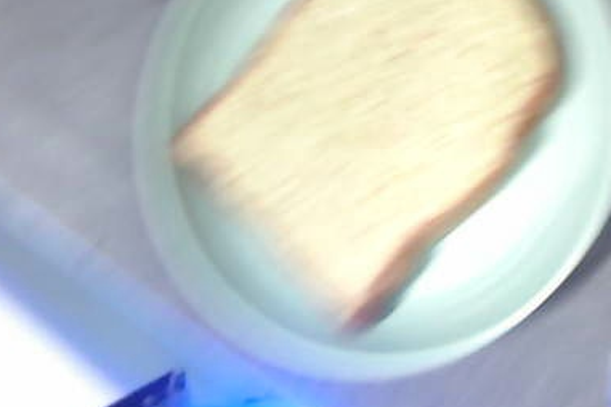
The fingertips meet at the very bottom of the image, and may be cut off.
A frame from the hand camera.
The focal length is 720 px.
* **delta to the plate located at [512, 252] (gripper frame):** 4.2 cm to the right; 3.0 cm down; 14.5 cm forward
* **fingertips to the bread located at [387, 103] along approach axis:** 16.9 cm
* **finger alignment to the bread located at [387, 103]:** 0.7 cm to the left; 2.4 cm up
